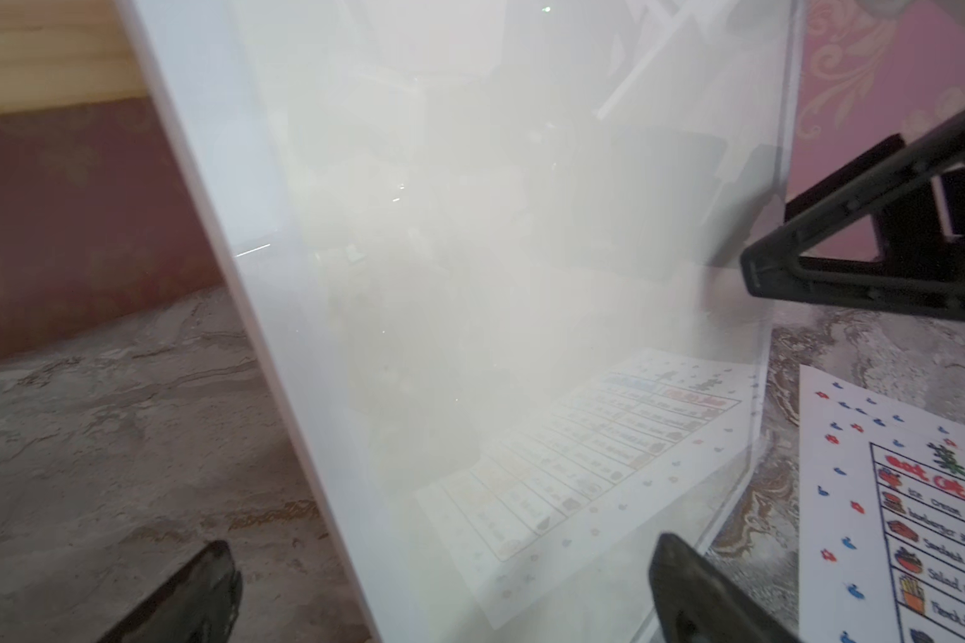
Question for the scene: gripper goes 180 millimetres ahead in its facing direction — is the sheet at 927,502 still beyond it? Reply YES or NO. NO
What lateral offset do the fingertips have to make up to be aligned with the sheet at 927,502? Should be 28.4 centimetres to the right.
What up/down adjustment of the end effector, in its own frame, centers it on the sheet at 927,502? Move 11.7 centimetres down.
